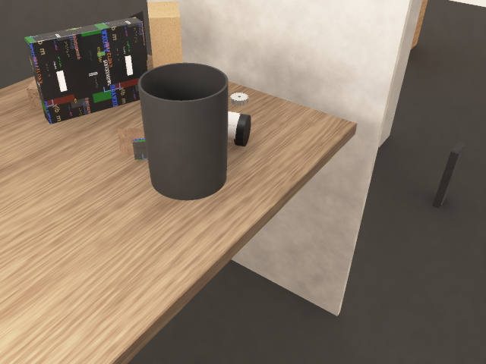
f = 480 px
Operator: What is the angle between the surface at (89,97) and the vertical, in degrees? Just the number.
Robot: 0
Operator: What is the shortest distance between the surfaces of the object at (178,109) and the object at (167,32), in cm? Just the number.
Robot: 28.3
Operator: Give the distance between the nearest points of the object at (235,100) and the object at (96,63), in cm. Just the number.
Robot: 18.4
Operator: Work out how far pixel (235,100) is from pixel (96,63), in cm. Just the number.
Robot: 30.6
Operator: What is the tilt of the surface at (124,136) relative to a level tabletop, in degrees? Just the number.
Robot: 70
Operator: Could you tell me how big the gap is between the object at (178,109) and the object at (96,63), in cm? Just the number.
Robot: 24.5
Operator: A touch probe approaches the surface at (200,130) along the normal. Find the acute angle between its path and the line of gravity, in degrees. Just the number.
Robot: 90
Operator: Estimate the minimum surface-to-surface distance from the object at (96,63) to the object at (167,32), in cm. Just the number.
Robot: 2.6
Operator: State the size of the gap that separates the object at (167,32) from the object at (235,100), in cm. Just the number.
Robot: 12.3
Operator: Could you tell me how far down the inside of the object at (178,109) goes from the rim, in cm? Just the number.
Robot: 18.1
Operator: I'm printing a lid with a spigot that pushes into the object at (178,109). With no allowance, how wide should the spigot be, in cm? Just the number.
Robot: 13.3
